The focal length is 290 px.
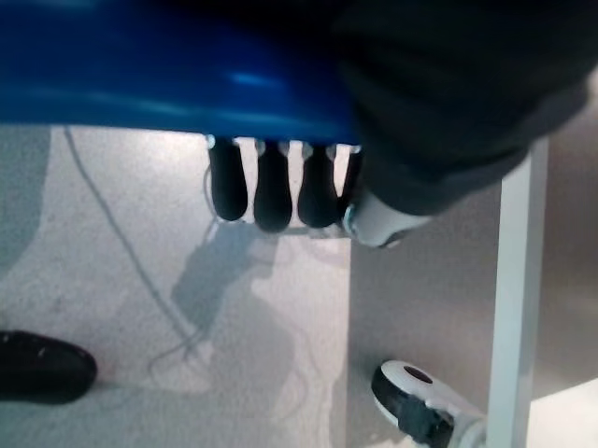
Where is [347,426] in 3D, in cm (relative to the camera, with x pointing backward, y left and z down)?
(-48.0, -7.2, 30.6)

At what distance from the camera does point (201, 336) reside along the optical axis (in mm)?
394

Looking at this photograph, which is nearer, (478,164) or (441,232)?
(478,164)

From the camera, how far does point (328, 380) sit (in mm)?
463

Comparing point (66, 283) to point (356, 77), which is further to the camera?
point (66, 283)

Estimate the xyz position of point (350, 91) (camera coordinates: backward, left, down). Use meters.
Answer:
(-0.069, -0.011, -0.035)

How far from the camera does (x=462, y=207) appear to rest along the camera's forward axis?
0.54 m

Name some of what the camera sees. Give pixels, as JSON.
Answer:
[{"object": "white bed leg", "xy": [514, 299]}, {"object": "castor", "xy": [420, 411]}]

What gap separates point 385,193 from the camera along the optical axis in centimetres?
8.6

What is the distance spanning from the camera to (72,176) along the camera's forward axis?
339 millimetres

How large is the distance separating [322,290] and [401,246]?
0.16 meters

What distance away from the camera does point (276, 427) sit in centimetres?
43.8

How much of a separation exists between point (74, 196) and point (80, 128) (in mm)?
79

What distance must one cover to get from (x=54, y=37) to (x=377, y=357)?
1.730 feet

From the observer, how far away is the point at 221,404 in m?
0.41

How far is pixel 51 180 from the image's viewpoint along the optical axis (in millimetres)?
333

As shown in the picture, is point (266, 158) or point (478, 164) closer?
point (478, 164)

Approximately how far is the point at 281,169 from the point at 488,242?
57.1 cm
